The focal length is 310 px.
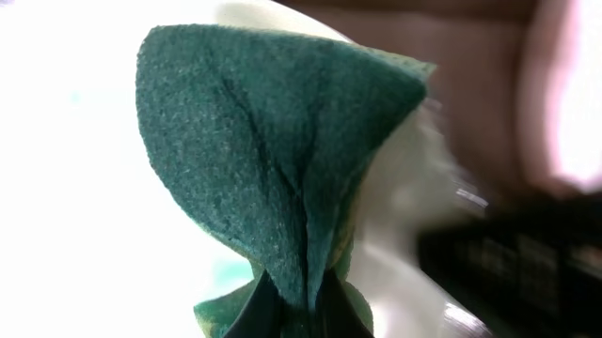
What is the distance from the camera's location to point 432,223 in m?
0.133

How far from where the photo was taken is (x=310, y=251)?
3.41 inches

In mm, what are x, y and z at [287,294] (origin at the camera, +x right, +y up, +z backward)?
(-4, -32, -79)

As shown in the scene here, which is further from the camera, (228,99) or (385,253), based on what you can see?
(385,253)

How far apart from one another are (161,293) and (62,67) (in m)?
0.083

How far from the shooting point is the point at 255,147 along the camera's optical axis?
94mm

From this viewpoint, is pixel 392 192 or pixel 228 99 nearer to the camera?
pixel 228 99

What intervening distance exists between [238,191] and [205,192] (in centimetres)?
1.1

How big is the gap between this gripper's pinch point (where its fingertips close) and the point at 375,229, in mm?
44

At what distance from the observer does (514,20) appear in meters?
0.138

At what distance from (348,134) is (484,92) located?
0.281 feet

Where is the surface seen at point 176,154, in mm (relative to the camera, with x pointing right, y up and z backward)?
(-39, 5, -95)

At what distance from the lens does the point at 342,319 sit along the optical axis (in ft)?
0.201

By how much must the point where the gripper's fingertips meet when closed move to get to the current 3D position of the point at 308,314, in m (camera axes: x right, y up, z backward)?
(0.003, -0.003, 0.018)

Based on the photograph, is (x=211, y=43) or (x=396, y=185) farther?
(x=396, y=185)

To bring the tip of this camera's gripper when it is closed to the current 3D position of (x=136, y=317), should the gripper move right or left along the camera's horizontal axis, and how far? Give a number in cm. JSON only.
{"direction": "left", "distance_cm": 5.7}

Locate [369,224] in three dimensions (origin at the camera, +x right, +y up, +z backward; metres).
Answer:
(0.027, -0.022, -0.125)

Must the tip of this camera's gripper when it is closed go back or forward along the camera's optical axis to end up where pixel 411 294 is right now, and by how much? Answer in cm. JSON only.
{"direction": "forward", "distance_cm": 3.6}

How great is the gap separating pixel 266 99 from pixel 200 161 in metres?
0.029

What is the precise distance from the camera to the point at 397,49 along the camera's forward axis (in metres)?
0.126

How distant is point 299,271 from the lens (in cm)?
8.2

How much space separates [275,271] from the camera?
0.083 meters

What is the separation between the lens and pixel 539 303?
94 millimetres
